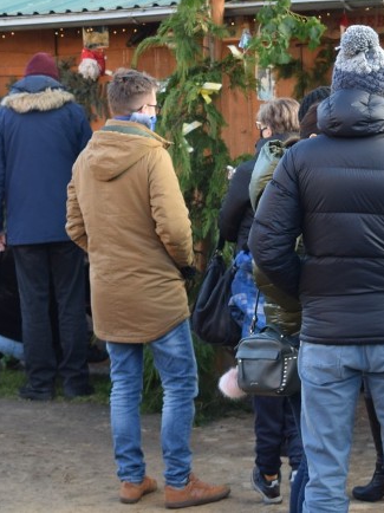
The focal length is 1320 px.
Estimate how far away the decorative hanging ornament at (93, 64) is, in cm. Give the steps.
Opposite edges: (92, 48), (92, 80)
Physical size ≈ 21.0 cm
Size in pixels = 80 - 48 = 32 px
Depth = focal length × physical size / size in pixels = 1320 × 21.0 / 32 = 866.2 cm
